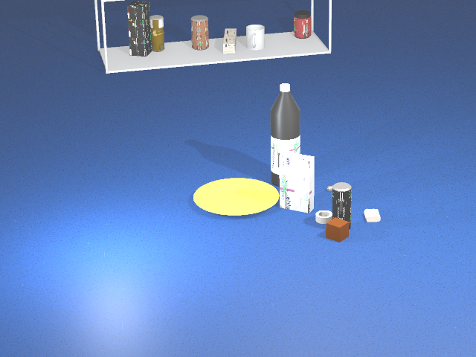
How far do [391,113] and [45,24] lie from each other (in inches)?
65.96

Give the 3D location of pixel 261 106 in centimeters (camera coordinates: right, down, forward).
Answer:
(8.1, -24.8, 450.7)

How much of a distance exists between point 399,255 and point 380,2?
226.5 centimetres

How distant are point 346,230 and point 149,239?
1.795ft

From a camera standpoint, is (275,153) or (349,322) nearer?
(349,322)

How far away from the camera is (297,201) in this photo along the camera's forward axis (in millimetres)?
3754

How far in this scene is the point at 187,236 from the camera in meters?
3.640

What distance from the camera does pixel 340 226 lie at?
3.573 meters

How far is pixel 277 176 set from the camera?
3.909m

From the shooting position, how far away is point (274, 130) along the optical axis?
3851mm

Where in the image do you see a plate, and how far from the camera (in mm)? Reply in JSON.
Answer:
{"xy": [236, 196], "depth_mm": 3854}

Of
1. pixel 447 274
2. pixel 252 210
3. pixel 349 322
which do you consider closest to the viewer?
pixel 349 322

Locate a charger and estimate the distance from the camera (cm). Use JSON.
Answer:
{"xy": [372, 215], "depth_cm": 369.2}

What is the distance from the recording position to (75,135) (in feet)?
14.125

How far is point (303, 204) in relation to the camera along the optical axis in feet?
12.300

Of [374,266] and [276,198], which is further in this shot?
[276,198]

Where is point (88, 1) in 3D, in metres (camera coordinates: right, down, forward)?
(-0.651, -0.770, 5.658)

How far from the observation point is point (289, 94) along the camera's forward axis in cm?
382.5

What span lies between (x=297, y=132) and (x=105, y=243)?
677 millimetres
